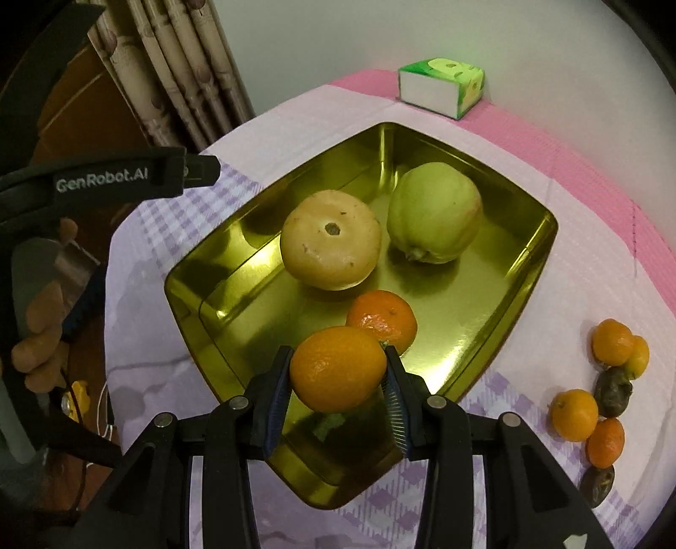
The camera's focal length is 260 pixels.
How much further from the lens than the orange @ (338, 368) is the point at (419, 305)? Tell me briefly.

Roughly 75 mm.

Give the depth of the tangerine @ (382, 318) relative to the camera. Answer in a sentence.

That's 137 mm.

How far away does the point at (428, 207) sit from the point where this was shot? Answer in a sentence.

I'd estimate 142 mm.

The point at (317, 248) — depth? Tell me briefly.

Looks like 147 mm.

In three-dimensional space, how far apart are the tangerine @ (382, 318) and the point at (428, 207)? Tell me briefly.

Roughly 71 mm.

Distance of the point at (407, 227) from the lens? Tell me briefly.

154 mm.

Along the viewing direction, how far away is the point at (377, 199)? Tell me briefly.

218 mm, roughly.

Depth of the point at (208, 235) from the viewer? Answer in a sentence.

It's about 162 mm away.

